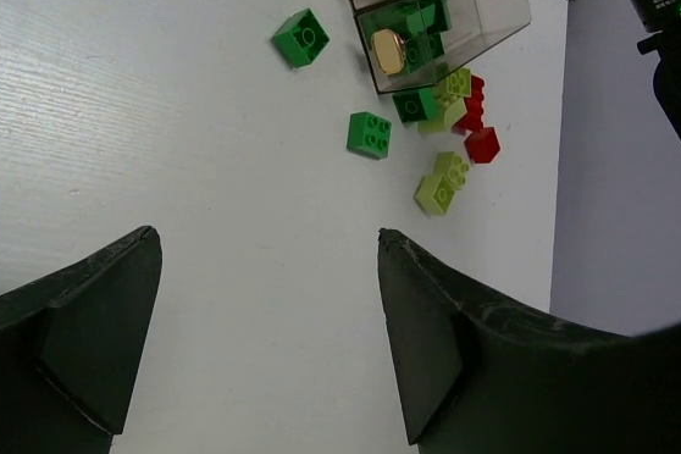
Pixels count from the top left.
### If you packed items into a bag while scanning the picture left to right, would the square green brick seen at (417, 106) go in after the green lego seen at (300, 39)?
Yes.

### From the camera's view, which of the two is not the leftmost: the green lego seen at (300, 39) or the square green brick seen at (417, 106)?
The square green brick.

